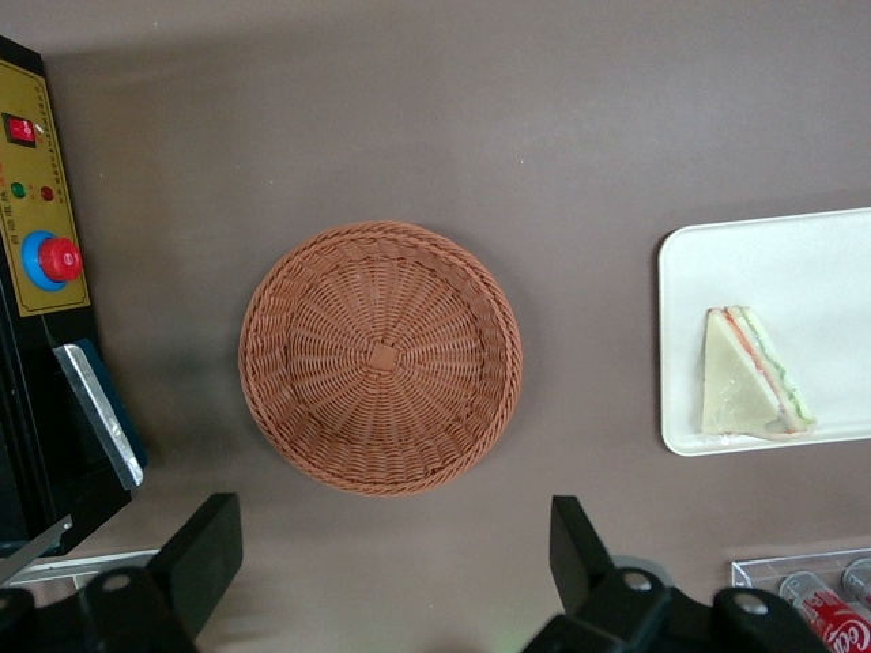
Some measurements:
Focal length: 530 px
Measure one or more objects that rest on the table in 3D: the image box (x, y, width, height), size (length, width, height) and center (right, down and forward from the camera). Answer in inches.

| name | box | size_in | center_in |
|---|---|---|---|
| round wicker basket | [240, 222, 281, 273] | [11.2, 11.1, 2.4] | [-2.3, 1.4, 22.4] |

